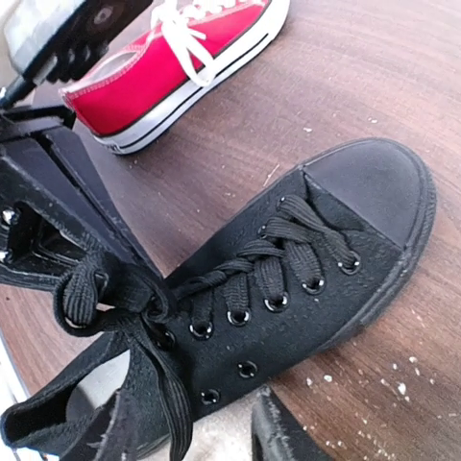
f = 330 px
The up/down move of the end effector in its own frame that lines it up with the red shoe at (134, 95) is 3.4 inches up.
The up/down move of the end effector in its own frame that lines it up with the black canvas shoe at (313, 259) is 0.9 inches up.
Taken left-right from the claw, the black canvas shoe at (313, 259) is located 2.0 inches to the right.
With respect to the fingers, the red shoe at (134, 95) is located on the left.
Projected onto the approach axis, the distance from the fingertips to the black canvas shoe at (313, 259) comes to 2.0 inches.
